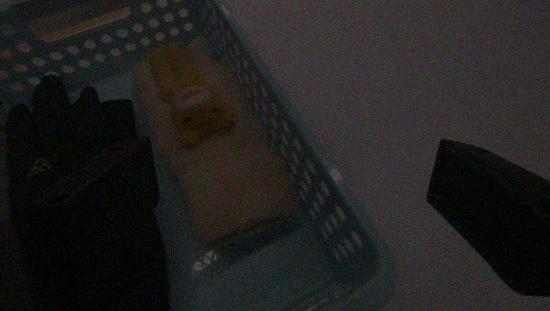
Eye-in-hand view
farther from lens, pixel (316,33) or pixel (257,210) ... pixel (316,33)
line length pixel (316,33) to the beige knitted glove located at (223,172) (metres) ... 0.207
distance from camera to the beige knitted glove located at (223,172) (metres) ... 0.182
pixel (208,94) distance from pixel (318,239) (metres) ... 0.127
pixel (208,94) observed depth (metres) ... 0.190
